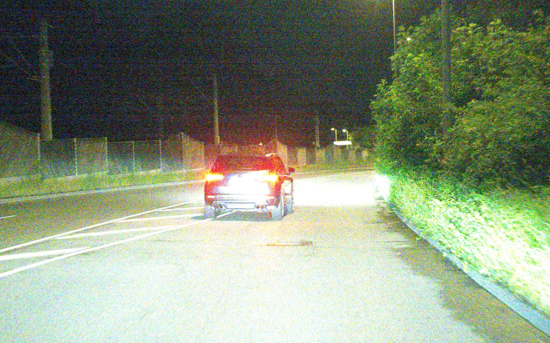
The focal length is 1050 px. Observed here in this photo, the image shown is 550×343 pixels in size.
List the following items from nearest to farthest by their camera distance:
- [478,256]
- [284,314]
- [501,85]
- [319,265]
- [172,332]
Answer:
[172,332] → [284,314] → [478,256] → [319,265] → [501,85]

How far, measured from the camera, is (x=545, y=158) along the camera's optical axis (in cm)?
1504

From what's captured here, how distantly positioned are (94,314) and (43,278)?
3.13m

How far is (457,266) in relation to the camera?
14.7 m

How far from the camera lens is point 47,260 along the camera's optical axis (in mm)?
15113

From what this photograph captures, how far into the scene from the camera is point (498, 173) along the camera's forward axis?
15.8m

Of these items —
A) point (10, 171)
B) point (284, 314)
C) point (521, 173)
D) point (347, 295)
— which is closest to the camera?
point (284, 314)

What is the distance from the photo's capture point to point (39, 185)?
1452 inches

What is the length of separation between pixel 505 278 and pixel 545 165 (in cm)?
388

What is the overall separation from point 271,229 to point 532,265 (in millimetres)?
11583

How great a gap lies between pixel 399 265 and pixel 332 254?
1.69 meters

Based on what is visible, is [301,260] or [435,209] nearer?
[301,260]

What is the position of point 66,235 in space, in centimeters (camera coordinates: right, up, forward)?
(-392, -119, 1974)

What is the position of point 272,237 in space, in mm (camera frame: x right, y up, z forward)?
(-39, -1223, 19550)

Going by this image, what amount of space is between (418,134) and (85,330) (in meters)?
19.9

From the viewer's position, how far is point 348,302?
36.5 ft

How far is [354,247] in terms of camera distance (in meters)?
17.6

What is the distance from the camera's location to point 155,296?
11.4m

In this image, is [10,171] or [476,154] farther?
[10,171]

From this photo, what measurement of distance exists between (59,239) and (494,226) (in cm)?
896

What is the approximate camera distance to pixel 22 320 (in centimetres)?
964

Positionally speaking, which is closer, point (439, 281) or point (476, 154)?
point (439, 281)

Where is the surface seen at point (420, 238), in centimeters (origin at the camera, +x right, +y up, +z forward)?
(270, -123, 1956)
